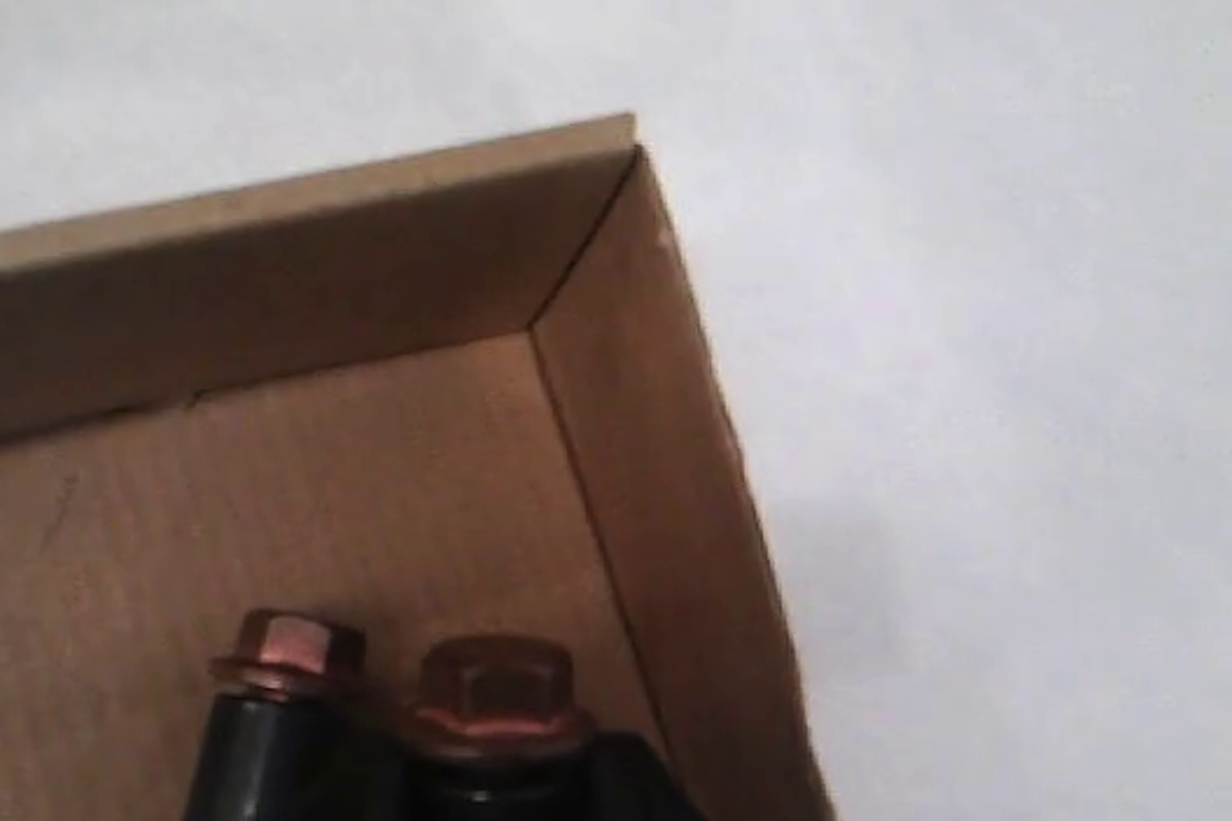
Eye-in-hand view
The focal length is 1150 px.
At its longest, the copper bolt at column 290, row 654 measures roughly 16 millimetres.
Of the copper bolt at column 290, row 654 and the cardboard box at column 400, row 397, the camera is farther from the cardboard box.
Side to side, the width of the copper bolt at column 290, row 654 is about 11 millimetres.
